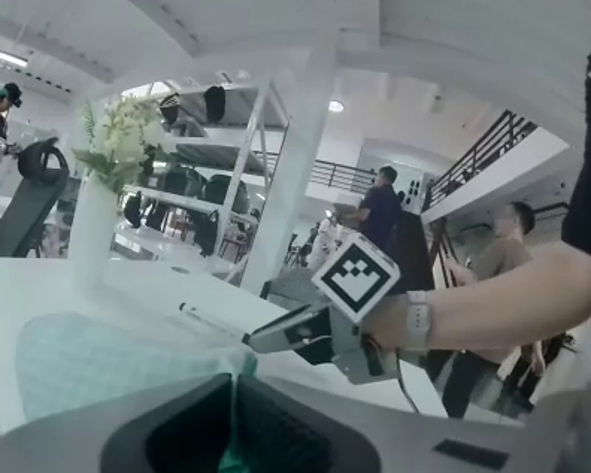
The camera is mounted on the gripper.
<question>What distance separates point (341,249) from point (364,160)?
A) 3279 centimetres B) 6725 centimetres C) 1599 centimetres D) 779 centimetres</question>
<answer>D</answer>
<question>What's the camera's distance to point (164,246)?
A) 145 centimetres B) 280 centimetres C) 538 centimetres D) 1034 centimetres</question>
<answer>A</answer>
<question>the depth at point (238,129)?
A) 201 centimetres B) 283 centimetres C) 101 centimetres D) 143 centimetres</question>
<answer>A</answer>
